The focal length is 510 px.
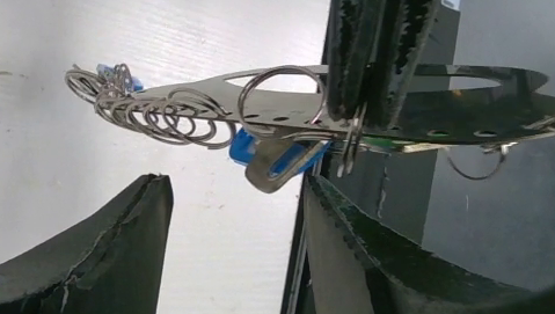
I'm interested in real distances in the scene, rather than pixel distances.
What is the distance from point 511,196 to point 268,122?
1.719 ft

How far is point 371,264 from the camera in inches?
3.32

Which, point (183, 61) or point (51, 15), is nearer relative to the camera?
point (51, 15)

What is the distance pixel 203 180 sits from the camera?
35.9 centimetres

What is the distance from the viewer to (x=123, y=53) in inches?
12.47

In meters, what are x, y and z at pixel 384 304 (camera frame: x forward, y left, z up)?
(0.071, -0.014, -0.020)

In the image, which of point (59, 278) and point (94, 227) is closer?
point (59, 278)

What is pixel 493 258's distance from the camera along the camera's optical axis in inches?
22.40

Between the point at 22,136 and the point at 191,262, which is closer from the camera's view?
the point at 22,136

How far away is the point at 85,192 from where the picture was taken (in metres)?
0.31

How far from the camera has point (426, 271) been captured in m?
0.08

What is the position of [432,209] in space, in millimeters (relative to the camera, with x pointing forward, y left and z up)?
(503, -149, -50)

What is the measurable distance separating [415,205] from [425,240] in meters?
0.04

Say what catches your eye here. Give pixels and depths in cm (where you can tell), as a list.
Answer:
- blue-headed key (242, 147): 13.4 cm
- keyring (450, 100)

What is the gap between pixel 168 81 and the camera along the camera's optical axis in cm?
33.6

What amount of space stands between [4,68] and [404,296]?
284 millimetres

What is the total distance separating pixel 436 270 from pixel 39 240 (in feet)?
0.92

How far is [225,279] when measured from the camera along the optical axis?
0.38 metres
